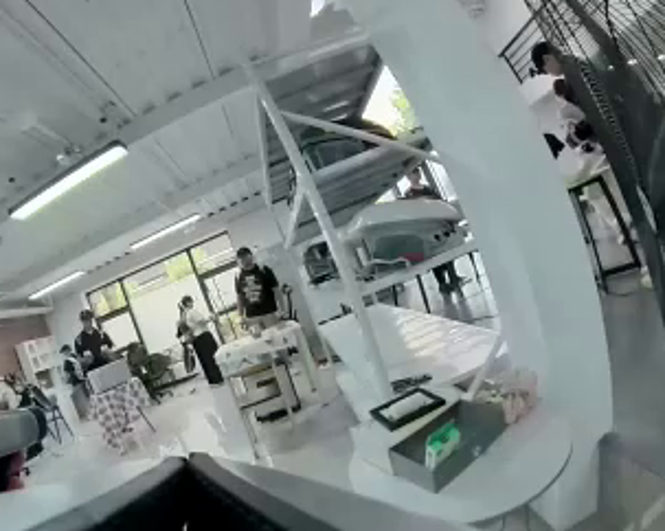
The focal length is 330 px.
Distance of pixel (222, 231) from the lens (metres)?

Looking through the camera, pixel (222, 231) is about 4.359 metres away.

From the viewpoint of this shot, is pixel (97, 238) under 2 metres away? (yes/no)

No

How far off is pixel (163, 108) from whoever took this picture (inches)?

In this image, the depth of pixel (163, 108) is roughly 96.8 inches.

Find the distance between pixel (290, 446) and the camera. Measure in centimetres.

Relative to the camera, pixel (290, 446) sits at a depth of 234.6 centimetres.

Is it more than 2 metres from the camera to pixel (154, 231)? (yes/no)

Yes

